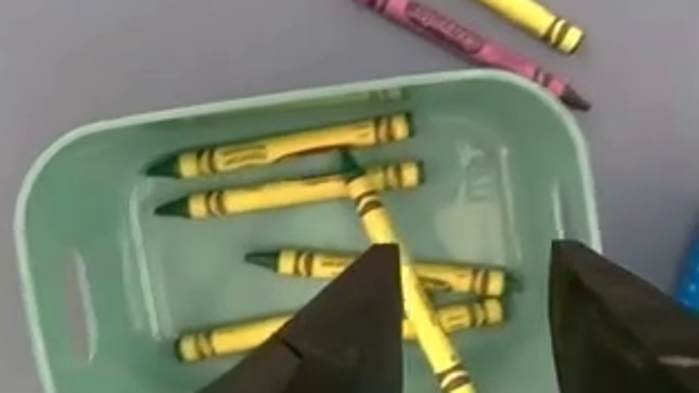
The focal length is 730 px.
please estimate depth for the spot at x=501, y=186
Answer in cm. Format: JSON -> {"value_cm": 25.1}
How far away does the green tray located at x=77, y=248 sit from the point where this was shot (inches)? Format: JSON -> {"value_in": 8.9}
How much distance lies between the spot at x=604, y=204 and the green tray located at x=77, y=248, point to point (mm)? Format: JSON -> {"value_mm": 173}
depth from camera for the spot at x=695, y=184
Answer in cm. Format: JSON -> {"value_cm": 24.9}
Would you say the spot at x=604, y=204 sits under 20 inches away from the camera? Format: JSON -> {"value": true}
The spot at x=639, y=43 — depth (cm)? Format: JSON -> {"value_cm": 24.3}
